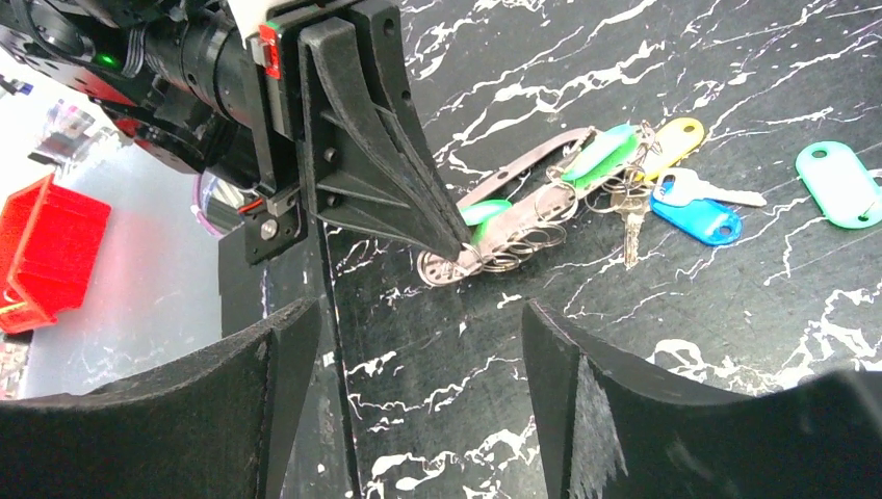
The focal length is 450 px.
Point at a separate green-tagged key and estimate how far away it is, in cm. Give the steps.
Location: (611, 139)
Edges: (561, 178), (631, 125)
Apparent size = sqrt((631 - 561)^2 + (178 - 125)^2) = 88 px
True size ≈ 4.8 cm
Distance = focal length * true size / apparent size = 450 * 4.8 / 88 = 24.5 cm
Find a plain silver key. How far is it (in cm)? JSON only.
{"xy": [632, 205], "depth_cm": 26.2}
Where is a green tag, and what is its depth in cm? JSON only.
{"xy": [837, 179], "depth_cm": 21.4}
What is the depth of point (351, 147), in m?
0.215
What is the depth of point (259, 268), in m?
0.411
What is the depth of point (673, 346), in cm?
22.7
